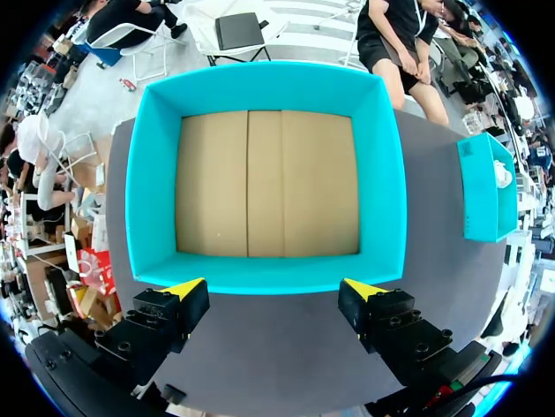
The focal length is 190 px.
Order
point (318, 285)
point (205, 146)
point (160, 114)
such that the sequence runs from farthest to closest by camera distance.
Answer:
point (205, 146) → point (160, 114) → point (318, 285)

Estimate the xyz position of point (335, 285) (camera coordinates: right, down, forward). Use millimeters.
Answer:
(68, 90, 198)

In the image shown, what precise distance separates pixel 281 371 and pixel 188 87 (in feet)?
2.060

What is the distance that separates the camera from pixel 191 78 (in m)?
0.207

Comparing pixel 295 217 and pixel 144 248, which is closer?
pixel 144 248

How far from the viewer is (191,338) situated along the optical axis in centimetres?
32.9

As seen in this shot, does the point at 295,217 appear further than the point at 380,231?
Yes

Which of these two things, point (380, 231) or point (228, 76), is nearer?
point (228, 76)

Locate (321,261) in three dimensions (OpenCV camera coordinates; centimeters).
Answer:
(7.3, 8.8, 29.5)

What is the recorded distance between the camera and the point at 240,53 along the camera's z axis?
43.10 inches

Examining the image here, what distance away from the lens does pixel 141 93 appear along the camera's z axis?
109.4cm

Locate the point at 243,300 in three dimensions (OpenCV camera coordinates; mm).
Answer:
(-68, 182, 334)

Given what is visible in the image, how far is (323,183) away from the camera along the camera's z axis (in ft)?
1.093

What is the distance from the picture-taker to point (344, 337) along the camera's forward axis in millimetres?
339

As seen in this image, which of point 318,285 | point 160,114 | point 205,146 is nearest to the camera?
point 318,285

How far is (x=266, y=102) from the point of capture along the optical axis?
305 millimetres

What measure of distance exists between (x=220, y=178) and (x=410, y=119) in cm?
48.0

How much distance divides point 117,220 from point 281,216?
0.391 metres

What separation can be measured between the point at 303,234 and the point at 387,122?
0.235 metres

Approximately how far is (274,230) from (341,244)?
0.129 meters

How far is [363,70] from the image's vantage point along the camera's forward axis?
1099 millimetres

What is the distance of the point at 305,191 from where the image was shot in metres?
0.332

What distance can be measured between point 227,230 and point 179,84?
26.7 cm
